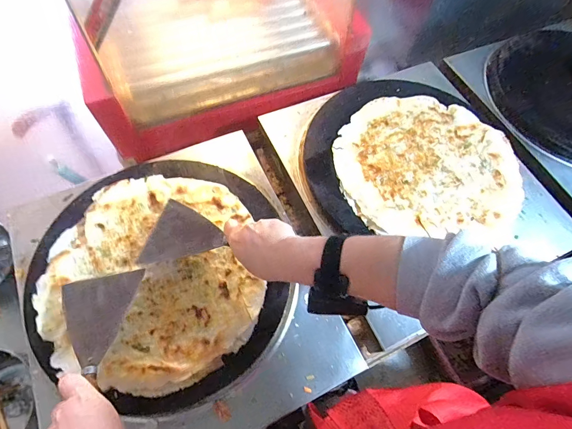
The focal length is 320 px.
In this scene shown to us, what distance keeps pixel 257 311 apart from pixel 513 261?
0.328m

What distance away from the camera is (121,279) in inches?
17.97

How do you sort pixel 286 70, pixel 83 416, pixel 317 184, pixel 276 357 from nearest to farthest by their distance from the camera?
pixel 83 416 → pixel 276 357 → pixel 317 184 → pixel 286 70

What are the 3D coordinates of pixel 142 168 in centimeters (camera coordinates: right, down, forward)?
(-25.4, -8.1, 57.1)

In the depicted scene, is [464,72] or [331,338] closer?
[331,338]

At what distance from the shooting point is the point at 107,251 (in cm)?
49.8

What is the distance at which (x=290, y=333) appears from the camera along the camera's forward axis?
0.505 metres

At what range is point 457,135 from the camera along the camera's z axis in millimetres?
617

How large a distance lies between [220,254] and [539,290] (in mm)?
397

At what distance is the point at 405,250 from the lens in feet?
1.004

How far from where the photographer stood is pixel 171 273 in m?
0.487

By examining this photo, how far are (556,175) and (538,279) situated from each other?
53.6 cm

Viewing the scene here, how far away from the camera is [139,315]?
0.462 meters

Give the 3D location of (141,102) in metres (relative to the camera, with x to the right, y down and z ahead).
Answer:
(-0.280, -0.217, 0.628)

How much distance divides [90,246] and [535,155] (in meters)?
0.832

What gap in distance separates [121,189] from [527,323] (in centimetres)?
55.1

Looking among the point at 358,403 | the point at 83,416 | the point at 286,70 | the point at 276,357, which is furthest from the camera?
the point at 286,70

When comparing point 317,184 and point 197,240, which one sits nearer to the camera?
point 197,240

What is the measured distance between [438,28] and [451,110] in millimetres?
249

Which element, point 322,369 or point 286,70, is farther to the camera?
point 286,70

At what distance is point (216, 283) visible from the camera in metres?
0.488

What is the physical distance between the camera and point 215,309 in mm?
471

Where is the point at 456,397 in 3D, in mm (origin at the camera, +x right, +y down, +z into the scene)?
(217, 232, 410)
